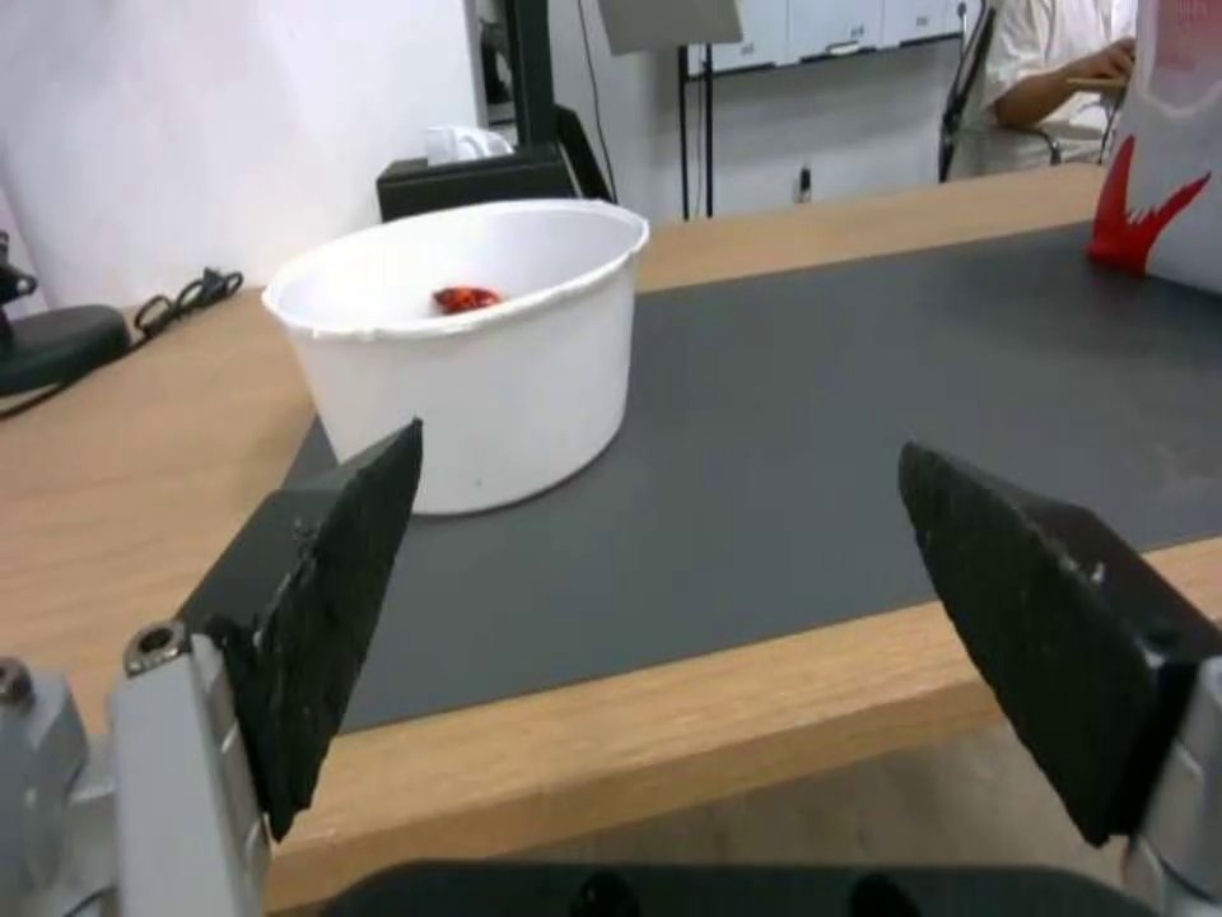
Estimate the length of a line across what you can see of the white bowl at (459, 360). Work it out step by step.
Actual size: about 17.5 cm
Opposite edges: (311, 391), (631, 325)
Apparent size = sqrt((631 - 311)^2 + (391 - 325)^2) = 327 px
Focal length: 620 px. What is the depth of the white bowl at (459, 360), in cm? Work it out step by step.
Distance from the camera = focal length * actual size / apparent size = 620 * 17.5 / 327 = 33.2 cm
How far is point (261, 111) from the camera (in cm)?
71.0
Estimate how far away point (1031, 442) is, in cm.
35.6
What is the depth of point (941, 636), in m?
0.256
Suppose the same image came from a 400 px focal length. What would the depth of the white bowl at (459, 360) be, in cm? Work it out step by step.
Distance from the camera = focal length * actual size / apparent size = 400 * 17.5 / 327 = 21.4 cm
